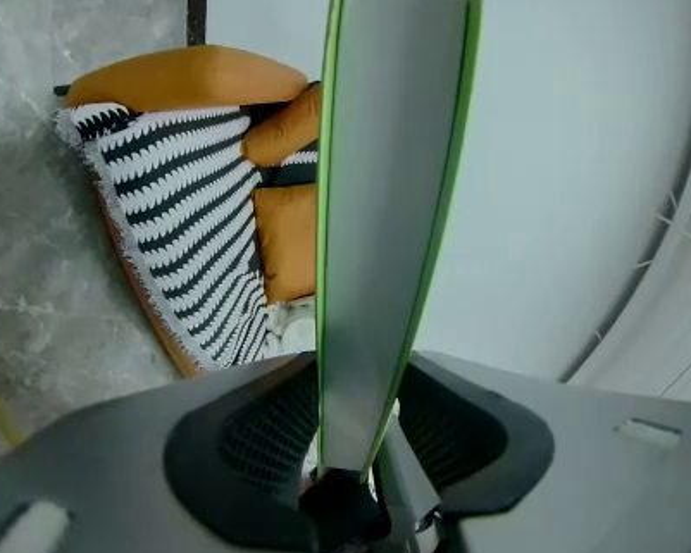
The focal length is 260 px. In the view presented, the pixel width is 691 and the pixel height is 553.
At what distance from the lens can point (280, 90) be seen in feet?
1.81

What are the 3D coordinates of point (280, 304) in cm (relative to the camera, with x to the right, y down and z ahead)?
(-28.4, 12.3, 113.3)

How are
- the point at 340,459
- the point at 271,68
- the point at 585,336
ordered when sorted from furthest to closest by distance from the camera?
1. the point at 585,336
2. the point at 271,68
3. the point at 340,459

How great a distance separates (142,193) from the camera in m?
0.41

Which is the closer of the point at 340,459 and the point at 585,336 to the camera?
the point at 340,459

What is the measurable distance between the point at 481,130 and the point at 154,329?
1.51m

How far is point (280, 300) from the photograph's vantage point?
1.10 meters

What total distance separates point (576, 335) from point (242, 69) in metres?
2.48

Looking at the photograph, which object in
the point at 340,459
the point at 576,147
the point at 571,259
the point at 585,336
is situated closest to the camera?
the point at 340,459

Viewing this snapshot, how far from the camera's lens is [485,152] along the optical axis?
908mm

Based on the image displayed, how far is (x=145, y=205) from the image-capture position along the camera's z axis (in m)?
0.43

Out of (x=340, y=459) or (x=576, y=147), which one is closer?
(x=340, y=459)

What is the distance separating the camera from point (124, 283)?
28.89 inches

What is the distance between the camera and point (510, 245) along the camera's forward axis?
117.6 centimetres

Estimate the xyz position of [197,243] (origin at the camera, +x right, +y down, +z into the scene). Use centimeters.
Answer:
(-35.1, -6.8, 57.1)

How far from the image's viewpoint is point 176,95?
314 mm

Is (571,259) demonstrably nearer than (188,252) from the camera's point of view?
No

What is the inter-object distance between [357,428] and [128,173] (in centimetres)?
54.6

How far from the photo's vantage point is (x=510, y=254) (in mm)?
1205

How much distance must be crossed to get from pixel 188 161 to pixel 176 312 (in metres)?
0.36

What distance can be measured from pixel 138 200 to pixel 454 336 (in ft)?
5.50

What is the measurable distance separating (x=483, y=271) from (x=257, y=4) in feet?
5.22

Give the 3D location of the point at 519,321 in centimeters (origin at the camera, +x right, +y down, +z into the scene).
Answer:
(111.6, 32.6, 150.8)
